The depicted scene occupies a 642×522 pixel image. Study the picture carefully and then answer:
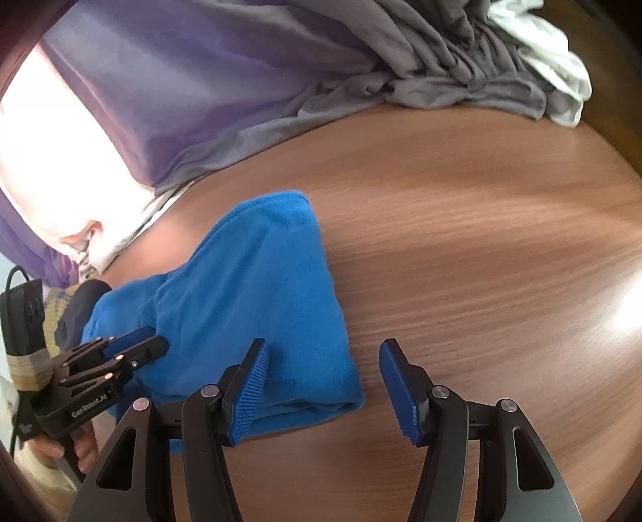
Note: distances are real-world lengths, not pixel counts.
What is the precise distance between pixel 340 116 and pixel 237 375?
0.364m

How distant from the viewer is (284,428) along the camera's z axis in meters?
0.125

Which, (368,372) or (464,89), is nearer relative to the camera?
(368,372)

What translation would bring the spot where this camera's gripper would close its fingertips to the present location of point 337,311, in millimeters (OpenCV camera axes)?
(6, -16, 3)

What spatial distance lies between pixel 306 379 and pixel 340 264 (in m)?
0.087

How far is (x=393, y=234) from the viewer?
0.171 m

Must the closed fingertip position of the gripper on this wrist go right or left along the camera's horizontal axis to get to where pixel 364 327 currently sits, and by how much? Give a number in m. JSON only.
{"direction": "right", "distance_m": 0.022}

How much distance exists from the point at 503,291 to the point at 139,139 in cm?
51.3

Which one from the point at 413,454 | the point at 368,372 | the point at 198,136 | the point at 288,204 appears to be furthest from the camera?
the point at 198,136

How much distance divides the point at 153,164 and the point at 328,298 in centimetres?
45.7

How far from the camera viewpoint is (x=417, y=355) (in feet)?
0.399

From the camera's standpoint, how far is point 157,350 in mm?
162

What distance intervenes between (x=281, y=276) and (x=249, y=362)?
0.190 feet

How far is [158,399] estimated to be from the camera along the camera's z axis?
0.158 meters

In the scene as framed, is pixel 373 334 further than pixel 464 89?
No

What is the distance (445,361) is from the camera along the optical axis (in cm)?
11.4

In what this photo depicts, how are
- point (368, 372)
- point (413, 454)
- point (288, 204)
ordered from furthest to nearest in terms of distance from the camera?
1. point (288, 204)
2. point (368, 372)
3. point (413, 454)

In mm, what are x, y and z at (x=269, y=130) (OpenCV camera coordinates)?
(-87, -223, 331)

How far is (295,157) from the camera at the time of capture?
0.298 metres

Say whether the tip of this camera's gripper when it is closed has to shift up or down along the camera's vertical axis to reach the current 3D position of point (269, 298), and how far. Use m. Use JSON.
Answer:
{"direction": "up", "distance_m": 0.023}

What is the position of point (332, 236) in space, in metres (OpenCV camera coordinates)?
(0.006, -0.029, 0.193)

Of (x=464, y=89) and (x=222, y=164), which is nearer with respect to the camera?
(x=464, y=89)

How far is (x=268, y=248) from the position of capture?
15.1 centimetres

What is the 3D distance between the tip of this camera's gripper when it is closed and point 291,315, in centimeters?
2.4

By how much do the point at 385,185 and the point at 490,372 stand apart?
6.59 inches

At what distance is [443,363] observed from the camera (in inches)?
4.47

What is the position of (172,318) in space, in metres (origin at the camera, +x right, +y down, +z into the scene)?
(-0.126, 0.037, 0.174)
